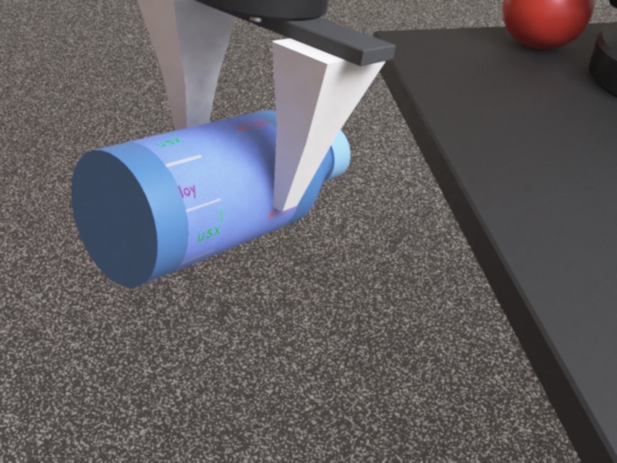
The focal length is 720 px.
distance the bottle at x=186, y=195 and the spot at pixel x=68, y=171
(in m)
2.09

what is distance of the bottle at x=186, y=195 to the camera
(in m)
0.28

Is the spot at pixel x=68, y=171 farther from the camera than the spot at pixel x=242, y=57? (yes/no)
no

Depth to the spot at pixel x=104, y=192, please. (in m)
0.28

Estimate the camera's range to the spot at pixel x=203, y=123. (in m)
0.34

